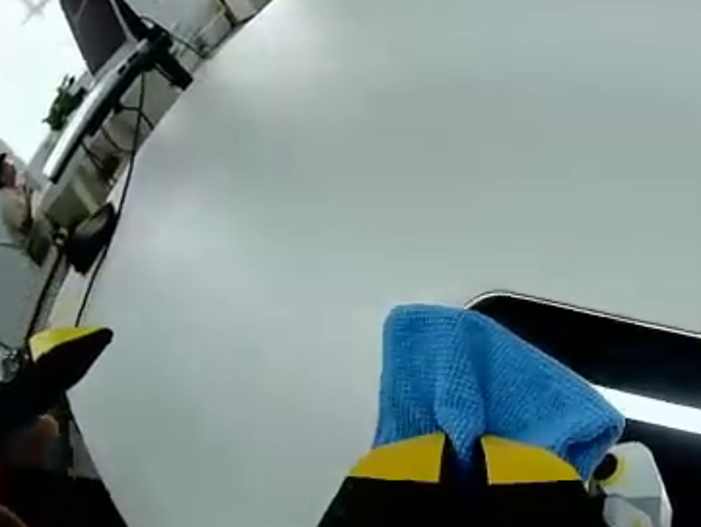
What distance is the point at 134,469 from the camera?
22.6 cm

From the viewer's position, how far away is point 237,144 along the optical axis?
346 mm

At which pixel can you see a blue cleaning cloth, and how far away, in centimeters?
(467, 384), 11.2 centimeters

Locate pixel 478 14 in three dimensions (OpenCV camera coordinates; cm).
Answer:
(9.3, -20.0, 27.1)

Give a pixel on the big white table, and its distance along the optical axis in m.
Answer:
(571, 111), 0.178 m

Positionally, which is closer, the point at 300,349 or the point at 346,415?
the point at 346,415

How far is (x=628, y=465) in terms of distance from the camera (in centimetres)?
9.4

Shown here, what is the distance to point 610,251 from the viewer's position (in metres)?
0.136

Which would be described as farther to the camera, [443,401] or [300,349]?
[300,349]

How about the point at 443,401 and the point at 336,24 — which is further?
the point at 336,24

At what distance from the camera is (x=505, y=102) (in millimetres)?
205

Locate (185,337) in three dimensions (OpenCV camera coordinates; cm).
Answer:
(-11.0, 4.8, 25.2)

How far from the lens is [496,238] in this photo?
0.168 metres

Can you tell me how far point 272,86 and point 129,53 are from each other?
1.402 feet

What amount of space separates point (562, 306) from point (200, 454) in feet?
0.644

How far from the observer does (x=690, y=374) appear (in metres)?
0.097

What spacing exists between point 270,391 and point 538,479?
0.144 metres

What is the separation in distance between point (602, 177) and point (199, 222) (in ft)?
0.927

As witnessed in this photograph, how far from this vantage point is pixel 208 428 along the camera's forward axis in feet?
0.669
